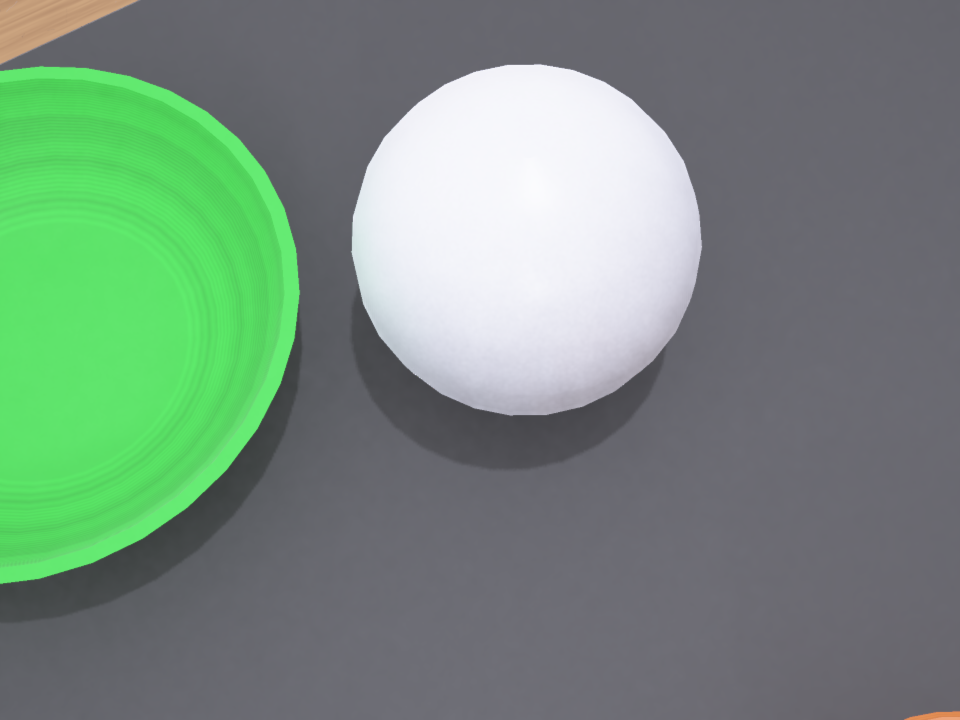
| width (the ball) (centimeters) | 6 |
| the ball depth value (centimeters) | 23 |
